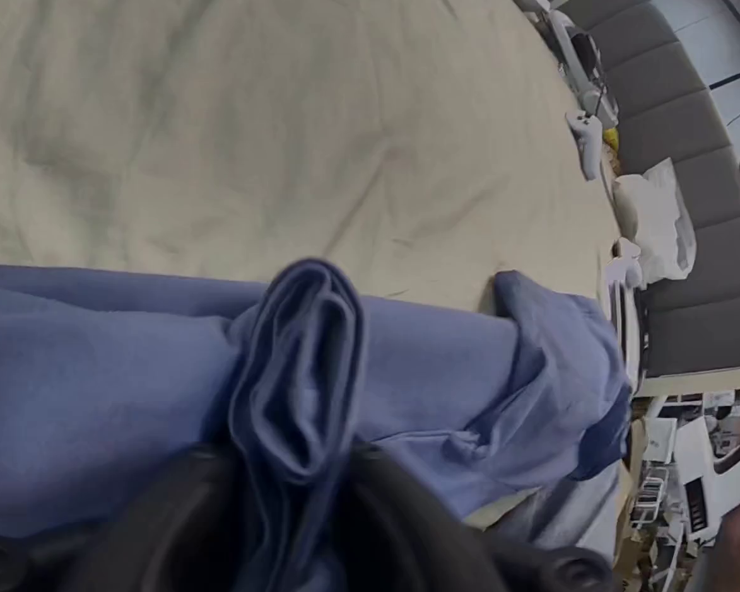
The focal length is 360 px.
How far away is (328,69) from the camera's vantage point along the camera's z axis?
0.16 metres

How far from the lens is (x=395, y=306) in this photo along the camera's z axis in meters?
0.14

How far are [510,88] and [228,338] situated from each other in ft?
1.31

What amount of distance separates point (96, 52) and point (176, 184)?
0.225ft

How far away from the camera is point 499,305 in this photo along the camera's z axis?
22.7 cm

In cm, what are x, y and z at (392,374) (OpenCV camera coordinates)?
(0.9, 3.0, 13.9)

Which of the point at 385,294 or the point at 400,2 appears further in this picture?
the point at 400,2

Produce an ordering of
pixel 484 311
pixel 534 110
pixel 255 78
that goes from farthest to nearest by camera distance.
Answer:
pixel 534 110 > pixel 484 311 > pixel 255 78

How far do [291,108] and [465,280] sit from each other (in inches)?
5.26

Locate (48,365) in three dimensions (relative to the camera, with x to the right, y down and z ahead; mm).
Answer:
(-80, 19, 64)

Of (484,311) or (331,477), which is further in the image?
(484,311)

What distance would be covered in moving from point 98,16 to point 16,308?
125mm

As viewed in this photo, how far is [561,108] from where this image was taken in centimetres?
49.9

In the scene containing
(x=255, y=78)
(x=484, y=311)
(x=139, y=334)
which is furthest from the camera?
(x=484, y=311)

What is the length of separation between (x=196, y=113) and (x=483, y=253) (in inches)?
7.24

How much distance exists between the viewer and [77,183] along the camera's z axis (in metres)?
0.08

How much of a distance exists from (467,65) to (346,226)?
0.784ft

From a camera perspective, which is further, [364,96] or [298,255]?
[364,96]

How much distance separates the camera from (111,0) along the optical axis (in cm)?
8.9

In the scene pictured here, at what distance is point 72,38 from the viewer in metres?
0.08

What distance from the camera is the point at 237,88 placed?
0.414ft

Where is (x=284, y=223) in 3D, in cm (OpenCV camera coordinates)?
(-3.3, -2.8, 13.4)

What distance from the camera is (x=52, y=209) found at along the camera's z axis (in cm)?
7.8
